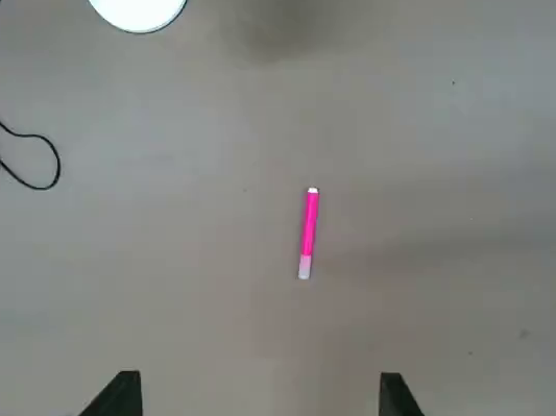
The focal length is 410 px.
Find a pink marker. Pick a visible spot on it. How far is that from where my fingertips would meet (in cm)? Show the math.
Where the fingertips would meet: pixel (263, 379), depth ≈ 15.6 cm
Pink marker: pixel (314, 195), depth ≈ 56.6 cm
Forward = object depth - fingertip depth = 56.6 - 15.6 = 41.0 cm
Right of the fingertips ≈ 5.0 cm
Down from the fingertips ≈ -12.4 cm
Total distance = √(forward² + right² + down²) = √(41.0² + 5.0² + (-12.4)²) = 43.1 cm
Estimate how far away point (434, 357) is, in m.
0.629
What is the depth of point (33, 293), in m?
0.603
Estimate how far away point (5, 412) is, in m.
0.642
